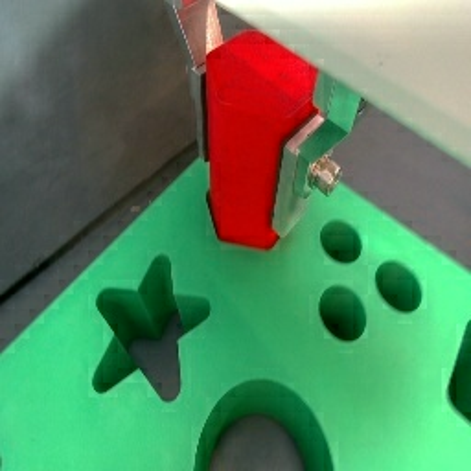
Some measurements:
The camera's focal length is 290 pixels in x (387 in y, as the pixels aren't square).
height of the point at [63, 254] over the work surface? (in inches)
Its height is 0.0 inches.
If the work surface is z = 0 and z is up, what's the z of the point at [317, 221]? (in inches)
Its height is 1.9 inches.
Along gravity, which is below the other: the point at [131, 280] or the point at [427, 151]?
It's the point at [427, 151].
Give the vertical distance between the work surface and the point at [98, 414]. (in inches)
It's 1.8 inches up.
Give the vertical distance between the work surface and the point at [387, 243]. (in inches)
Its height is 1.9 inches.
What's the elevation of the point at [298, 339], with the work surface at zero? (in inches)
It's 1.9 inches up.
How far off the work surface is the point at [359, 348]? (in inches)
Its height is 1.9 inches.
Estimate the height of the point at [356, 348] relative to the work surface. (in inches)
Its height is 1.9 inches.
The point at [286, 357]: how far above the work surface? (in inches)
It's 1.9 inches up.
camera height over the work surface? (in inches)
The camera is at 6.8 inches.
